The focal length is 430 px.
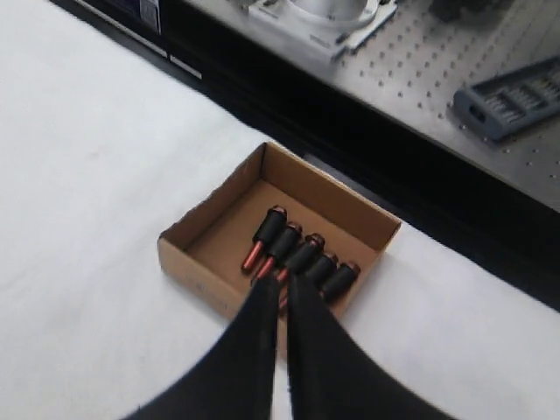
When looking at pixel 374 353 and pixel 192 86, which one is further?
pixel 192 86

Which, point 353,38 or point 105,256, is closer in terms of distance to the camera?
point 105,256

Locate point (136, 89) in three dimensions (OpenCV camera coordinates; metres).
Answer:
(-0.173, -0.119, 0.505)

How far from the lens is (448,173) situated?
0.45 metres

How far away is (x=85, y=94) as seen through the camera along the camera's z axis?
1.604 feet

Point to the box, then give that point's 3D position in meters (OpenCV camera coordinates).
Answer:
[188, 263], at (-0.072, 0.056, 0.324)

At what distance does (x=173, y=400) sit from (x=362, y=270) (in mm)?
340

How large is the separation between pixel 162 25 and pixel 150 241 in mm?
353

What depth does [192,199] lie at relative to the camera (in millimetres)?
421

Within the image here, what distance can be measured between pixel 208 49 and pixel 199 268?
1.147ft

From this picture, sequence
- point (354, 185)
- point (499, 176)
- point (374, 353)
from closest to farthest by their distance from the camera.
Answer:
point (374, 353) → point (499, 176) → point (354, 185)

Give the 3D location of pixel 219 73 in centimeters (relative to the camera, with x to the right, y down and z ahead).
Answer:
(-8.6, -15.8, 57.5)

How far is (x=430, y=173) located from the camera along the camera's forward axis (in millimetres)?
465

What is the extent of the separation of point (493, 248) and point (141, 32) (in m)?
0.54

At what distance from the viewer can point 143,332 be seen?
0.34 m

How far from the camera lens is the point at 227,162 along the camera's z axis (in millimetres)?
458

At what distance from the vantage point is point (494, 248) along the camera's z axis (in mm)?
460

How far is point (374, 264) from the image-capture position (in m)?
0.37
